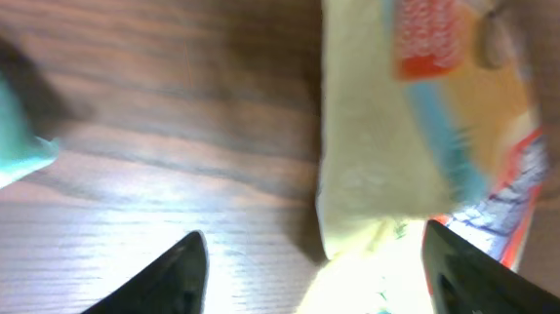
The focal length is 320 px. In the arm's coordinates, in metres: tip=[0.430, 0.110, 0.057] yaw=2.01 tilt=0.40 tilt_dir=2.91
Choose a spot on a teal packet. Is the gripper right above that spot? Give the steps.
Teal packet: at (25, 152)
Spot straight below the gripper: (270, 187)
Error right in the image: about -0.093 m
Error up in the image: about 0.026 m
Image right, in the arm's axes = (cos(yaw), sin(yaw)) = (cos(2.01), sin(2.01)) = (-0.425, 0.905)
Image up, in the arm's axes = (-sin(yaw), cos(yaw)) = (-0.905, -0.425)
Move = error right * image right + error up * image up = -0.093 * (-0.425, 0.905) + 0.026 * (-0.905, -0.425) = (0.016, -0.095) m
Target = tip + move = (0.430, 0.110) + (0.016, -0.095) = (0.446, 0.015) m
Length of the move = sqrt(0.016^2 + (-0.095)^2) = 0.096 m
Lined up (within 0.02 m)? 0.096 >= 0.02, so no
